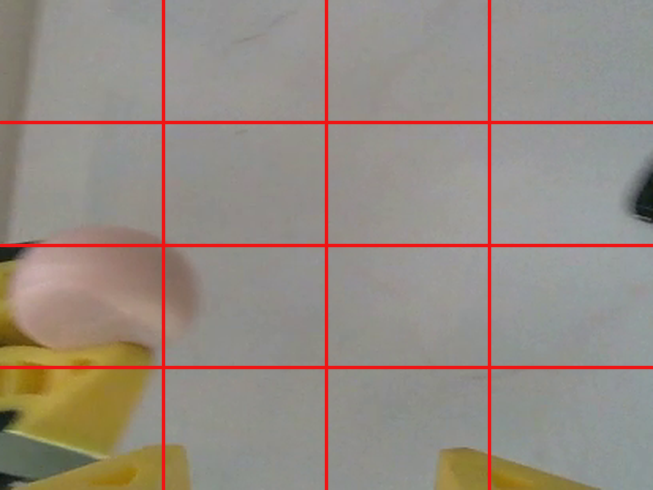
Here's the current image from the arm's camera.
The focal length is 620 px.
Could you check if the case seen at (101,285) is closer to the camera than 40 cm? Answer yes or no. Yes.
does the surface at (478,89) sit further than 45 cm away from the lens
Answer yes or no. No.
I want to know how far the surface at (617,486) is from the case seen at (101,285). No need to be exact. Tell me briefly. 20 cm or so.
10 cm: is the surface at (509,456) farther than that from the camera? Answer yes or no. Yes.
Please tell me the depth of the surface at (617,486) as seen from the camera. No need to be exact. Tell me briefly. It's roughly 23 cm from the lens.
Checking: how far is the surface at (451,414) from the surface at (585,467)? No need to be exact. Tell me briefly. It's about 6 cm.
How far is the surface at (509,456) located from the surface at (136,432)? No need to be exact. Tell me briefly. The distance is about 31 cm.
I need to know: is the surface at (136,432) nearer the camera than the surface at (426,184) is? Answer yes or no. No.
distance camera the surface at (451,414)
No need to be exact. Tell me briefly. Its depth is about 28 cm.
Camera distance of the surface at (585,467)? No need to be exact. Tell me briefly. Approximately 24 cm.
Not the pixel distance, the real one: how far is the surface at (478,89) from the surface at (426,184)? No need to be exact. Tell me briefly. I get 5 cm.
